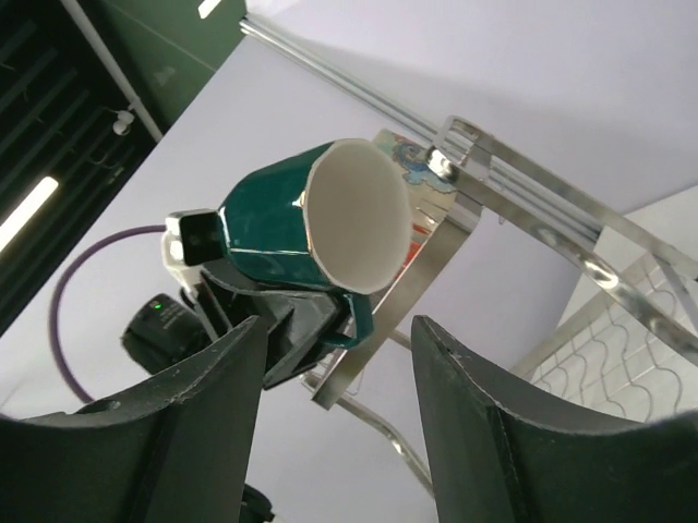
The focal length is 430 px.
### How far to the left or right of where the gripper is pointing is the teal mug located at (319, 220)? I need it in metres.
0.012 metres left.

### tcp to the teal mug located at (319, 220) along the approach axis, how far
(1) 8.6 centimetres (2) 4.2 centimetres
(1)

